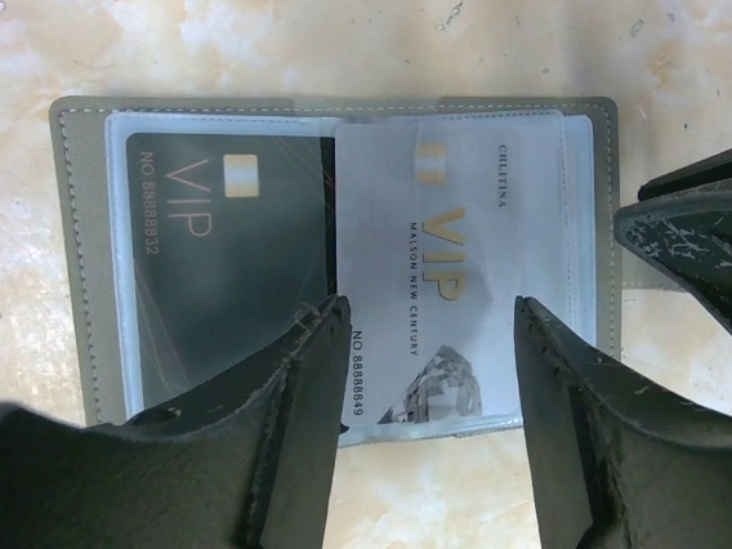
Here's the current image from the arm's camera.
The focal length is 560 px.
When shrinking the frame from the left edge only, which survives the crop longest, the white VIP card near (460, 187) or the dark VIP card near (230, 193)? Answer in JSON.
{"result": "the white VIP card"}
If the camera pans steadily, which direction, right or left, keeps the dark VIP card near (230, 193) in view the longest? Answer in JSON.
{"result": "left"}
